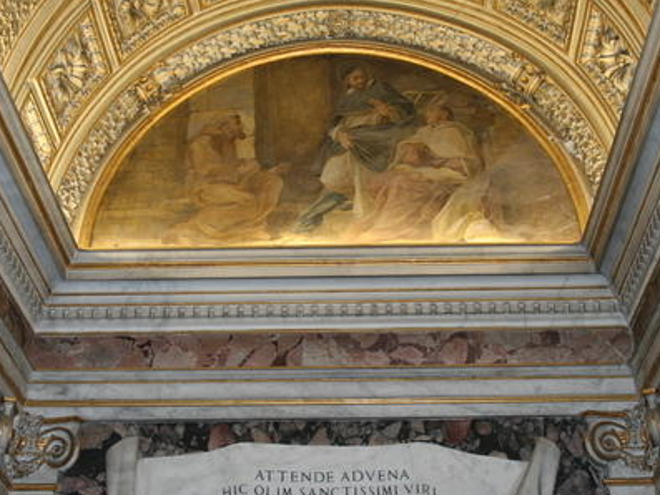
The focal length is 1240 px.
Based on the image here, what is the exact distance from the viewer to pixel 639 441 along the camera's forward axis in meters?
7.93

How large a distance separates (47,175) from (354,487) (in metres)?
2.95

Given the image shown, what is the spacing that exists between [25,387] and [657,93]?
449 cm

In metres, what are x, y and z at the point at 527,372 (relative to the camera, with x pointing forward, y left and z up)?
(8.25, -1.32, -0.84)

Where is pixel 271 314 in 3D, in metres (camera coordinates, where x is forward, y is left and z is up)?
(8.45, 0.40, -0.46)

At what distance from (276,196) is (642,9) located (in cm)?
293

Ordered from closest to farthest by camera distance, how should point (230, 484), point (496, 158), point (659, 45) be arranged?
point (659, 45) < point (230, 484) < point (496, 158)

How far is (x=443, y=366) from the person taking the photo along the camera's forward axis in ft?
27.2

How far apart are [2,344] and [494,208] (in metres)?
3.63

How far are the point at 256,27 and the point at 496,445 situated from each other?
151 inches

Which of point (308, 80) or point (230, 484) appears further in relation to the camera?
point (308, 80)

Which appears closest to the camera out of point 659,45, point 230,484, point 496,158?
point 659,45

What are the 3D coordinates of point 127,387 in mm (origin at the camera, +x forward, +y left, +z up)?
(8307, 1361, -942)

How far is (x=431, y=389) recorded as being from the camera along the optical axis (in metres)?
8.24

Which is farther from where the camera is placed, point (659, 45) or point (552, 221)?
point (552, 221)

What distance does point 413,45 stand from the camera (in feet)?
32.1

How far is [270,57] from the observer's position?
9.82 m

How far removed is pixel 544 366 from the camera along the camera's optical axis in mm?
8270

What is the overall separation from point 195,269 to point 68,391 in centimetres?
118

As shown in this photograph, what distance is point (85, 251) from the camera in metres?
8.74

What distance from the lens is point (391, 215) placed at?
9.08 meters

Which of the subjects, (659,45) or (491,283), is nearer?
(659,45)

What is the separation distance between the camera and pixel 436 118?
9.56 metres
